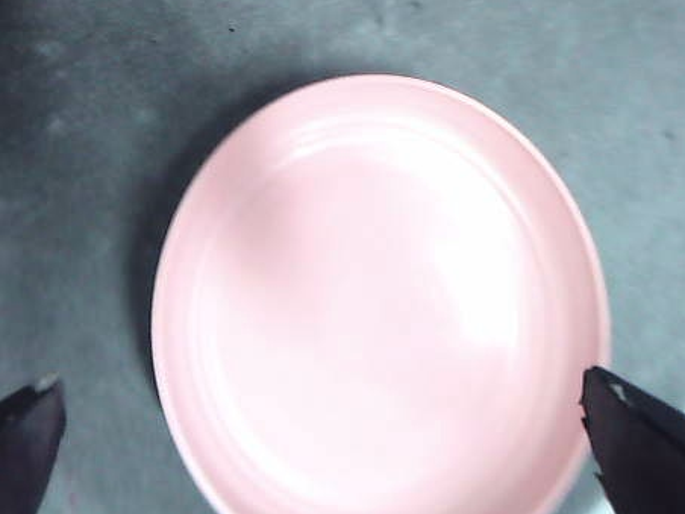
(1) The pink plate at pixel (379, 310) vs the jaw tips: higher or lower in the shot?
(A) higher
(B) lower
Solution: (A) higher
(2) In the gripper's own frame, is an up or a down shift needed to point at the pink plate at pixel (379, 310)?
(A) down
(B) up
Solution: (A) down
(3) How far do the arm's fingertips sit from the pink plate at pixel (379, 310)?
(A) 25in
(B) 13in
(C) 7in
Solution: (C) 7in
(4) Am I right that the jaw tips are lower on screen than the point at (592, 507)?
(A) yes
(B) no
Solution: (B) no
